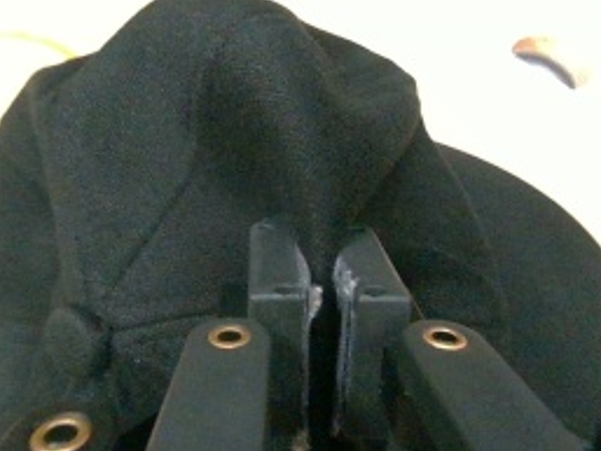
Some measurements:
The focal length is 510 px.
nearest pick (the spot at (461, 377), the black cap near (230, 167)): the spot at (461, 377)
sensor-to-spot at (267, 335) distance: 0.07 m
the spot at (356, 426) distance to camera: 0.09 m
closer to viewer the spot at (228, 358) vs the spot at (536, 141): the spot at (228, 358)
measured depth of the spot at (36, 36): 0.31 m
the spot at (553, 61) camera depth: 0.34 m
